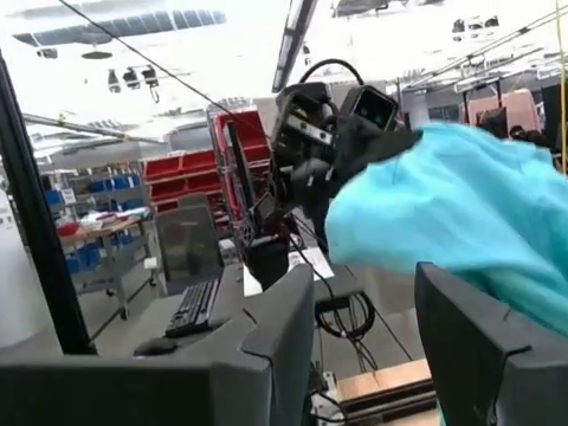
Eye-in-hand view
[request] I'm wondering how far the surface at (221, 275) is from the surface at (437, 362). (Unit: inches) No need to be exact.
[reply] My estimate is 63 in.
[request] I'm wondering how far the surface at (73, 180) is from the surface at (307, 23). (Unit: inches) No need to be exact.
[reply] My estimate is 143 in.
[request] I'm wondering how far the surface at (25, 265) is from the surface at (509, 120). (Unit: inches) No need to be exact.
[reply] My estimate is 232 in.
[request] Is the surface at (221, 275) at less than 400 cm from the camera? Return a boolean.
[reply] true
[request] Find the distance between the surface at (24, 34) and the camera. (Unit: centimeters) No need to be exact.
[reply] 352 cm, roughly.
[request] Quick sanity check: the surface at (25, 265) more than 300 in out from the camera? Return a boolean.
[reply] false
